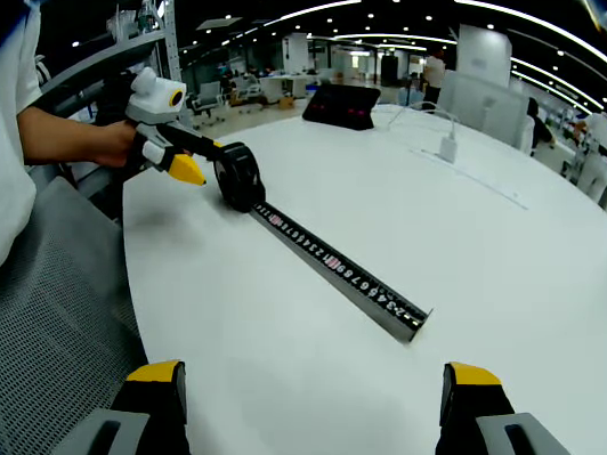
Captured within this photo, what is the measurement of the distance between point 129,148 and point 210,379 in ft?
1.009

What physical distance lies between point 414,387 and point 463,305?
0.095 metres

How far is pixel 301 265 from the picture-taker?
236 millimetres

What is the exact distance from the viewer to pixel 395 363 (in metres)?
0.150

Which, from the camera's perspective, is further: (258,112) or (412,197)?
(258,112)

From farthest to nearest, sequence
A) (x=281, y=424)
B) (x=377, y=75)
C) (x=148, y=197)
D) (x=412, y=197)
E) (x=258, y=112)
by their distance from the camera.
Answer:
(x=377, y=75) > (x=258, y=112) > (x=148, y=197) > (x=412, y=197) > (x=281, y=424)

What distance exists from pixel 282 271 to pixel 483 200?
1.091 feet

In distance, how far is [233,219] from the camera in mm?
309

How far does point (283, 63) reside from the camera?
15.728ft

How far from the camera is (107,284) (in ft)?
0.731

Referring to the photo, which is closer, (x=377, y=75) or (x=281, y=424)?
(x=281, y=424)

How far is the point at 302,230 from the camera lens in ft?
0.872

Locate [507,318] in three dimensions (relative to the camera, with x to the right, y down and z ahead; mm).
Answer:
(197, 85, 159)

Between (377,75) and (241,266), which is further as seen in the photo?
(377,75)

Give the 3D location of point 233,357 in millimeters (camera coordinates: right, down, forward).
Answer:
(-56, 100, 163)

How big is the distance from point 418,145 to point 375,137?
0.330 ft

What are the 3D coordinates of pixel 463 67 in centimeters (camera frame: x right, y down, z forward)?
(257.1, -272.1, 267.2)

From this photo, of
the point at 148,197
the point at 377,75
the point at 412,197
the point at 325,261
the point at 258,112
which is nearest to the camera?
the point at 325,261

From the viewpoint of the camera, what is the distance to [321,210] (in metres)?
0.302

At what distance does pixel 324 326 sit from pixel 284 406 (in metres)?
0.072

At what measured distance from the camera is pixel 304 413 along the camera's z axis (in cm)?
12.7

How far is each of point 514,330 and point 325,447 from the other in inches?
7.81

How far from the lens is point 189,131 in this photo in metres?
0.315
